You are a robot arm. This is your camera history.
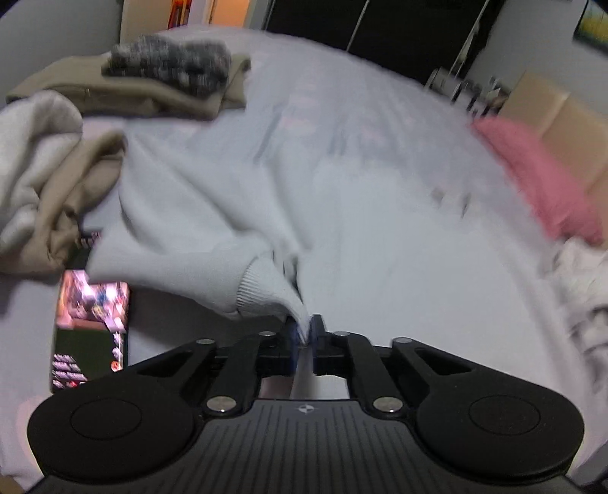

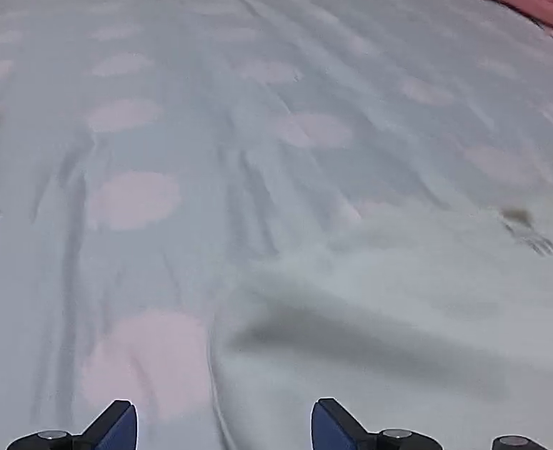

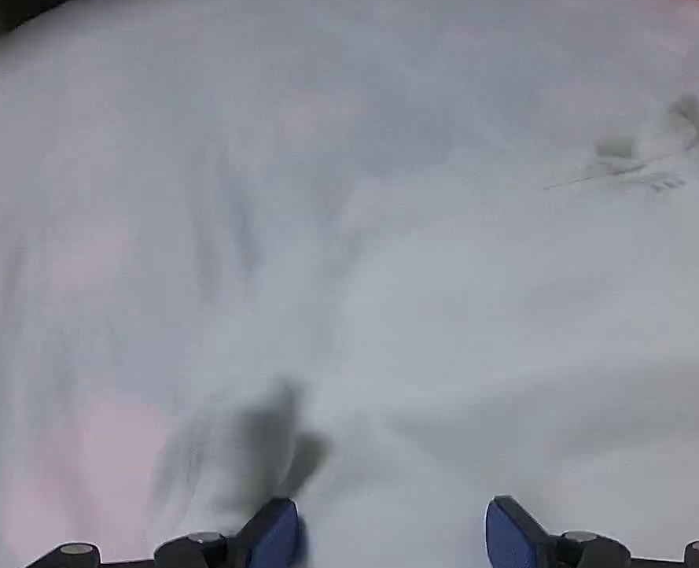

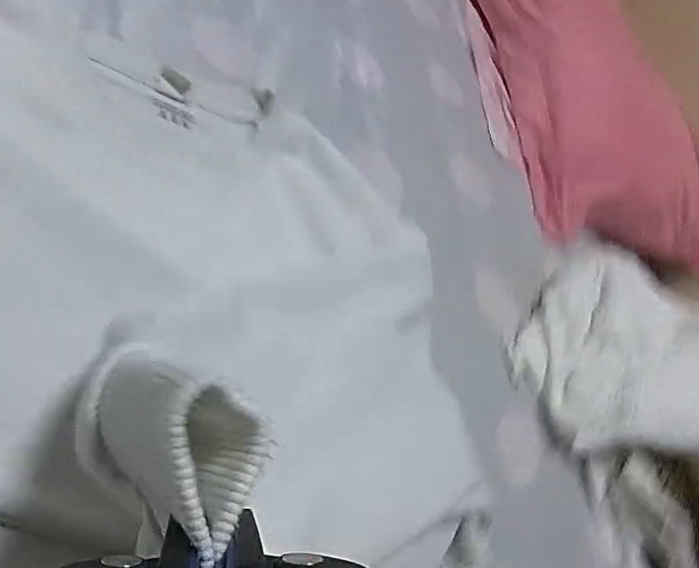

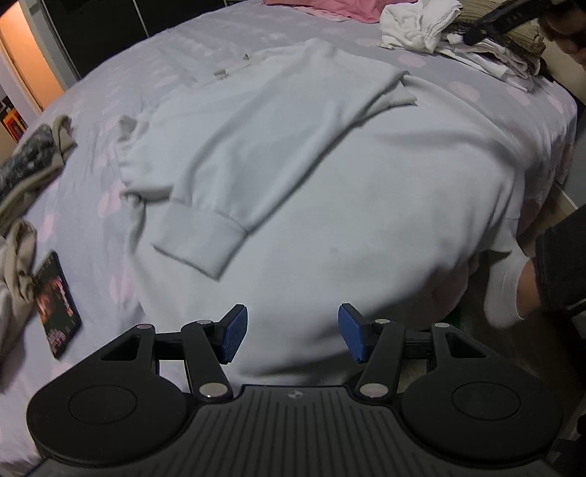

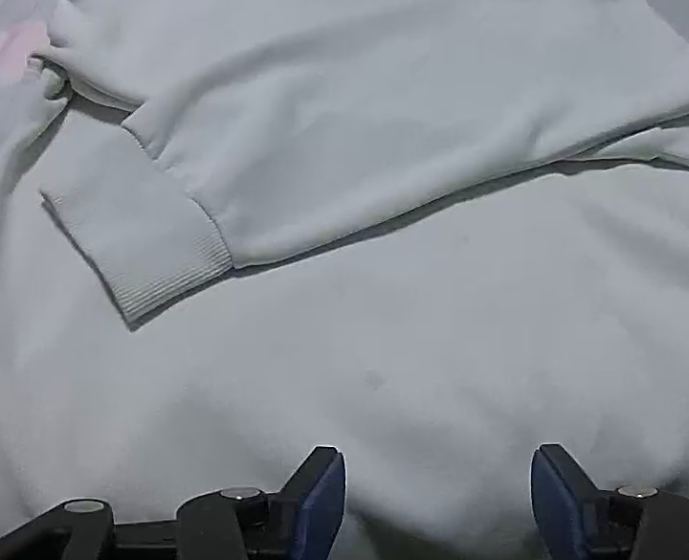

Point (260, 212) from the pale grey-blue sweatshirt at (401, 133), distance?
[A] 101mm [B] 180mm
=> A
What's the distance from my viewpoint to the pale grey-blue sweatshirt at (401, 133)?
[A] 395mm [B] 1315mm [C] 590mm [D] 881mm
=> A
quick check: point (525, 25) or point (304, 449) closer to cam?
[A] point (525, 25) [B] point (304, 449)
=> B
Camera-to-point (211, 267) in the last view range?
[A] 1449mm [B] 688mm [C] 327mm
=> C
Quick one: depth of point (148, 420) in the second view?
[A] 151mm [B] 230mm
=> B
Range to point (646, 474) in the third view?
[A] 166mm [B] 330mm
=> A
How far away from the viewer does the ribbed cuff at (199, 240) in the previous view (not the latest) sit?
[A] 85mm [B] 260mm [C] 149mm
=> B
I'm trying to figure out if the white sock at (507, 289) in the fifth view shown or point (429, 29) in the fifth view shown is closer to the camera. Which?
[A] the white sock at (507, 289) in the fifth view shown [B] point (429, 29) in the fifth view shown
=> A
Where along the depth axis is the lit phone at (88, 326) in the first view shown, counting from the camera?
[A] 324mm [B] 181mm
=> B
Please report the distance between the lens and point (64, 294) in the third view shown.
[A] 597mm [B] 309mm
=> B
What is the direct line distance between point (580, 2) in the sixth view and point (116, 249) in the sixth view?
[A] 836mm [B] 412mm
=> B
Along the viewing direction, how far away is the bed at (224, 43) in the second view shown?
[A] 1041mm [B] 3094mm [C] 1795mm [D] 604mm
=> D
